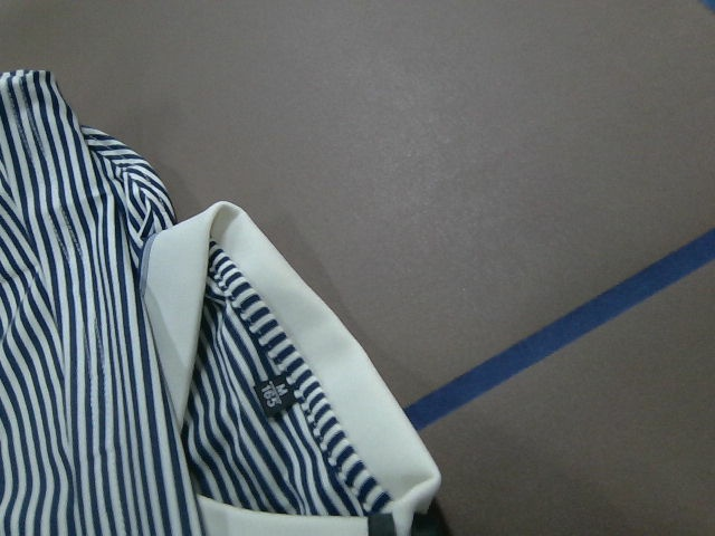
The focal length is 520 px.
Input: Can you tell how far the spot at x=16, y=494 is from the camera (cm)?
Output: About 20.4 cm from the camera.
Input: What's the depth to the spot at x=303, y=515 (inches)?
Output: I'd estimate 6.8 in.
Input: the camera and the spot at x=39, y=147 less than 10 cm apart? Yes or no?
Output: No
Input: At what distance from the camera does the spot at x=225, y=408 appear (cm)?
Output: Depth: 19.7 cm.
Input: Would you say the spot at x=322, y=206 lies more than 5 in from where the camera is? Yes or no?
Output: Yes
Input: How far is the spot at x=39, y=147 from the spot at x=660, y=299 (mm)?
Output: Around 283 mm, point to point.
